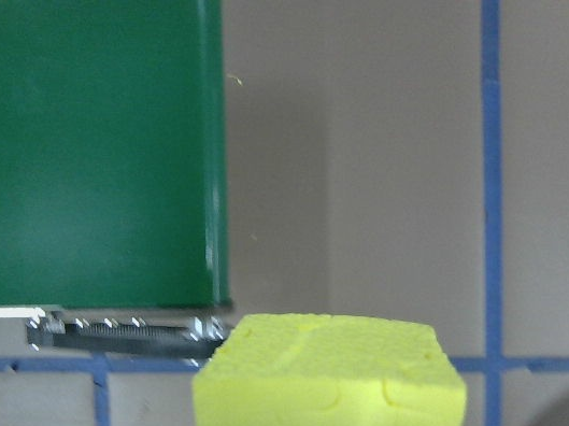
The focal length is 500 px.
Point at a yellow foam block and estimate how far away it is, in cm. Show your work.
Position in the image: (331, 413)
Edges: (195, 415), (464, 415)
Size in pixels = 464 - 195 = 269 px
True size ≈ 6.0 cm
Depth = focal length * true size / size in pixels = 500 * 6.0 / 269 = 11.2 cm
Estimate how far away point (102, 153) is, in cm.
23.8
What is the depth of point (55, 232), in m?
0.24
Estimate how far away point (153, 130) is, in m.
0.24
